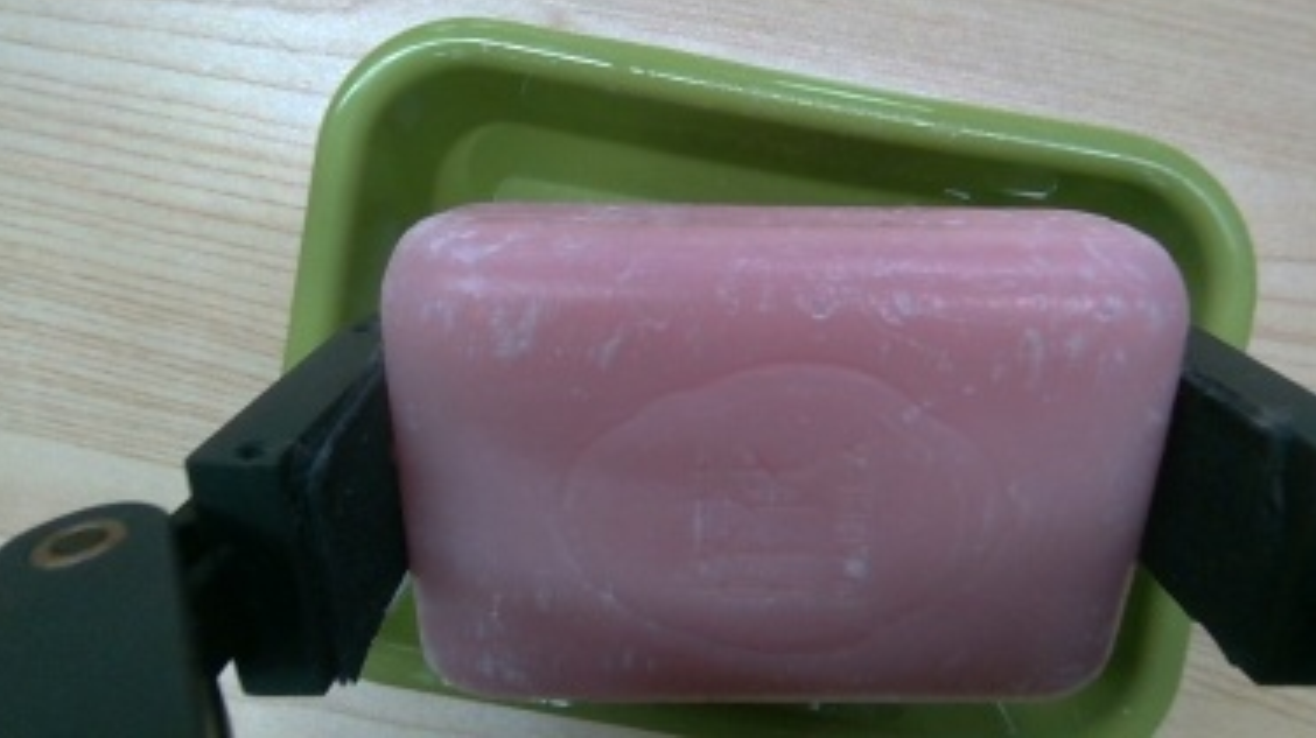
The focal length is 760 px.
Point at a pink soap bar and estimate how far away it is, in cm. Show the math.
Location: (782, 424)
Edges: (402, 449), (1158, 459)
Size in the image = sqrt((1158 - 402)^2 + (459 - 449)^2) = 756 px
Physical size: about 7.5 cm
Distance from the camera = focal length * physical size / size in the image = 760 * 7.5 / 756 = 7.5 cm
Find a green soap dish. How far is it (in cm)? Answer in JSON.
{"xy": [488, 110], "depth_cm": 11.3}
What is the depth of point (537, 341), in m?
0.07
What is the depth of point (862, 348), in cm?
6.8
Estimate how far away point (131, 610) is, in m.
0.05
